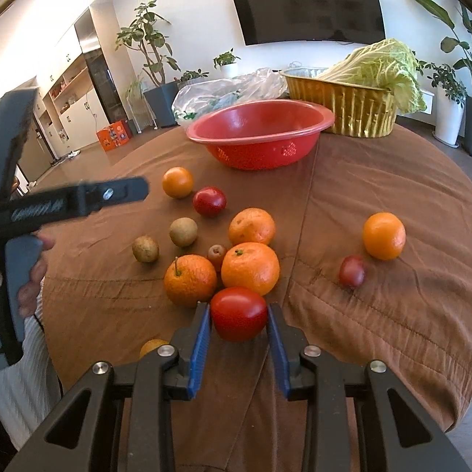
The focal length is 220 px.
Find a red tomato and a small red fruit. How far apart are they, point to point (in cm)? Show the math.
Red tomato: at (237, 317), depth: about 10.8 cm
Small red fruit: at (352, 271), depth: about 13.3 cm
Gap in the image plane: about 7.8 cm
Depth gap = 13.3 - 10.8 = 2.5 cm
Straight-line distance = sqrt(gap in the image plane^2 + depth gap^2) = sqrt(7.8^2 + 2.5^2) = 8.2 cm
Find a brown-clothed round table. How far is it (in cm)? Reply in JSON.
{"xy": [401, 204], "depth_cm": 18.1}
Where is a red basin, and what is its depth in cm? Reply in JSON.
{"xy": [259, 153], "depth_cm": 22.2}
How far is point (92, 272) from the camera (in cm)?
20.5
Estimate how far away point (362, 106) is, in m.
0.24
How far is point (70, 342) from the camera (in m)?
0.15
